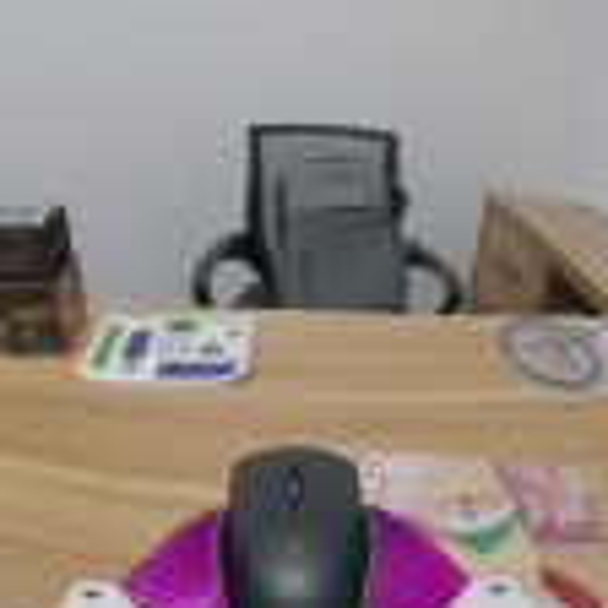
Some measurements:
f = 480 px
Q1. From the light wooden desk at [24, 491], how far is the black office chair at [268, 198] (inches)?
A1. 40.2

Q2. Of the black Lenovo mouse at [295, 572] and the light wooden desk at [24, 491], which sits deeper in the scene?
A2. light wooden desk

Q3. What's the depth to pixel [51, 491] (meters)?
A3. 0.352

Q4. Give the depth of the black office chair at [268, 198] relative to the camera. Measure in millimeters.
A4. 1250

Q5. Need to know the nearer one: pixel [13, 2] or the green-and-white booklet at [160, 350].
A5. green-and-white booklet at [160, 350]

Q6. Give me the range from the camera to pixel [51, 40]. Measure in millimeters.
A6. 1328

